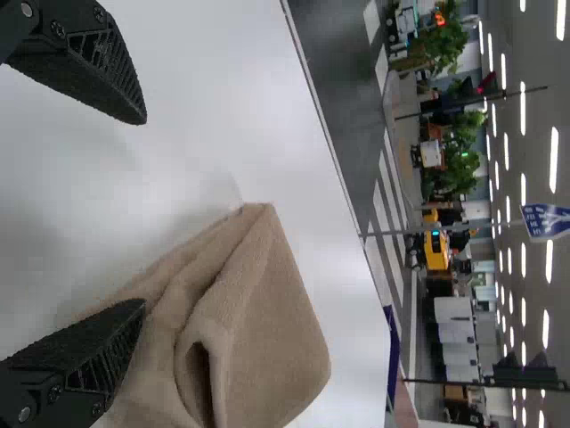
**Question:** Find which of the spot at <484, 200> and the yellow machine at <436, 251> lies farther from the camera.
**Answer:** The spot at <484, 200>.

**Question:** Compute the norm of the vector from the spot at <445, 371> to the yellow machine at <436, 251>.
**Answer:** About 3.47 m.

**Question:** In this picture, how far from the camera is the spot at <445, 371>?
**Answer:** About 8.37 m.

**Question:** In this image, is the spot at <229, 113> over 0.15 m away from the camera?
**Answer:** Yes.

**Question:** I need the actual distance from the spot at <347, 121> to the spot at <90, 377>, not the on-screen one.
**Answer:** About 4.16 m.

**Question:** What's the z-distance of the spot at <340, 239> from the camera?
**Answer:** About 0.62 m.

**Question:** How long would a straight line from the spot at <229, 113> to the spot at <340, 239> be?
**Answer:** About 0.34 m.

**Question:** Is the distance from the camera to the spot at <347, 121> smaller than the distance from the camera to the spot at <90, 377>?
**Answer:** No.

